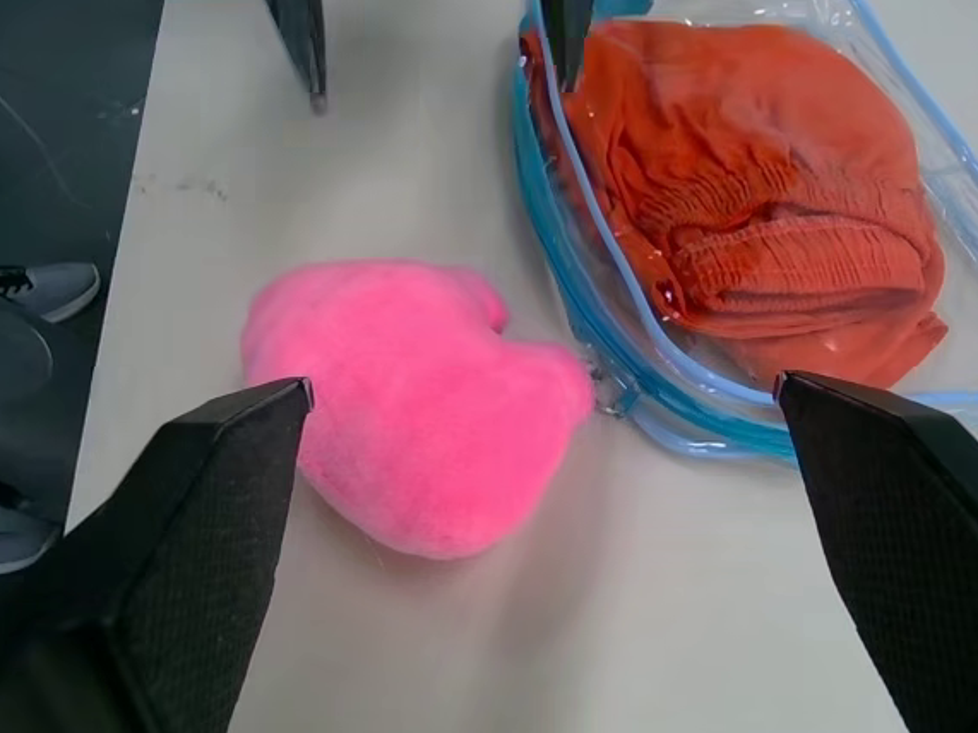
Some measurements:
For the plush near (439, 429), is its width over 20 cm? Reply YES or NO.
NO.

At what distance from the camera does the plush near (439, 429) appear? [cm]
I'd say 16.5 cm.

